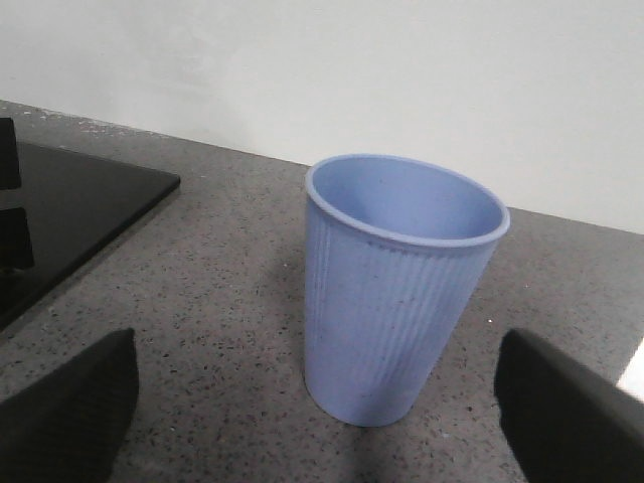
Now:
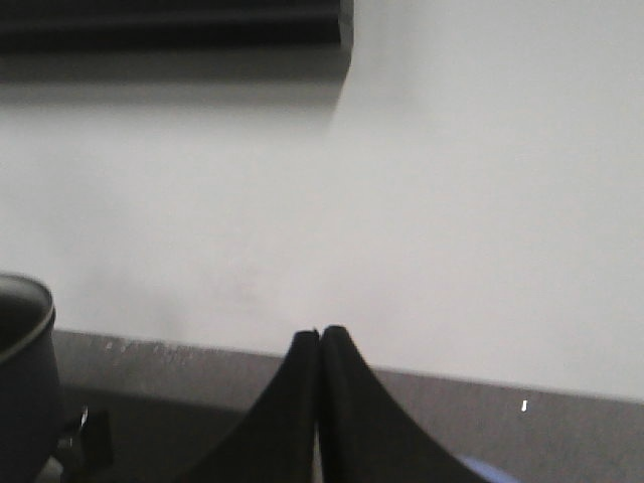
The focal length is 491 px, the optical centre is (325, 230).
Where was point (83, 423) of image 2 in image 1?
out of view
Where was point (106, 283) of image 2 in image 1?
[25, 42]
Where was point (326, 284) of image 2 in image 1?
[280, 70]
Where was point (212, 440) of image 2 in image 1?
[138, 193]
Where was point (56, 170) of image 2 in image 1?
out of view
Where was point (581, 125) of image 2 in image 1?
out of view
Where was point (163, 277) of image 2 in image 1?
[93, 41]
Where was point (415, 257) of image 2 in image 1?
[381, 46]
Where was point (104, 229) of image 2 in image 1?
out of view
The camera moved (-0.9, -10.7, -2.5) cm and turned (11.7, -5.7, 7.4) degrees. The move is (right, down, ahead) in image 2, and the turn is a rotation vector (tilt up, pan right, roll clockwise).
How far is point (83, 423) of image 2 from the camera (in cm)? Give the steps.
Match in image 1: out of view, so can't triangulate
Depth by eye ≈ 34.4 cm
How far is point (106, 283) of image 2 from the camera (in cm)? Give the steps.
Match in image 1: (25, 42)
Lens distortion: small
With the camera's turn undone = (25, 42) rotated by (-11.7, 5.7, -7.4) degrees = (87, 189)
Disparity in y = 189 - 283 = -94 px
Pixels from centre = 189 - 230 = -41 px
Depth = (focal length * move down - pixels from centre * move ahead) / disparity = (491 * (-10.7) - (-41) * (-2.5)) / (-94) = (-5253.7 - 102.5) / (-94) = -5356.2 / (-94) = 57.0 cm
